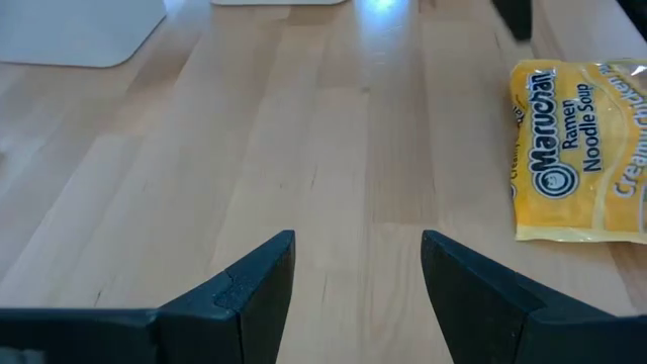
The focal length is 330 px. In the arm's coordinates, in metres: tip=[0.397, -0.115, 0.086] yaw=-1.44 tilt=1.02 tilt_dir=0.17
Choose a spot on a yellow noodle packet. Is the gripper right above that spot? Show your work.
Yellow noodle packet: pixel (578, 100)
Going straight down, the gripper lands at: (355, 320)
Error right in the image ≈ 0.150 m
Error up in the image ≈ 0.120 m
Image right, in the arm's axes = (cos(yaw), sin(yaw)) = (cos(-1.44), sin(-1.44)) = (0.130, -0.991)
Image up, in the arm's axes = (-sin(yaw), cos(yaw)) = (0.991, 0.130)
Move = error right * image right + error up * image up = 0.150 * (0.130, -0.991) + 0.120 * (0.991, 0.130) = (0.138, -0.133) m
New position = tip + move = (0.397, -0.115) + (0.138, -0.133) = (0.535, -0.248) m
Length of the move = sqrt(0.138^2 + (-0.133)^2) = 0.192 m
Lined up (within 0.02 m)? 0.192 >= 0.02, so no
